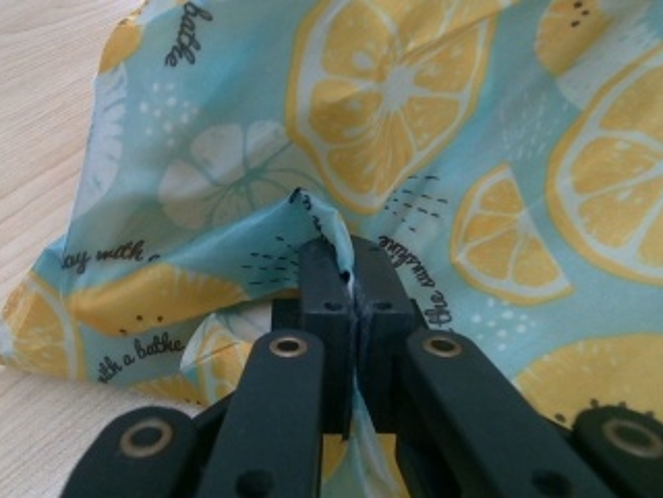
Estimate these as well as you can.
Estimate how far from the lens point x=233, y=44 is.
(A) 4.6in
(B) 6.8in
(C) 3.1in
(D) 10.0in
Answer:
A
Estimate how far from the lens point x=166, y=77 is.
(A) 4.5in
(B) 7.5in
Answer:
A
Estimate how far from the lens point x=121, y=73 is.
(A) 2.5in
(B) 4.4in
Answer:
B
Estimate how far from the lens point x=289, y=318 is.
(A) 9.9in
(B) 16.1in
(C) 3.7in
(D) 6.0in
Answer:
C
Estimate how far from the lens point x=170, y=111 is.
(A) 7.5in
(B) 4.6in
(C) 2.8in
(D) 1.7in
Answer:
B
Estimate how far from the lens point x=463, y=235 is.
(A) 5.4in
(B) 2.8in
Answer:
A
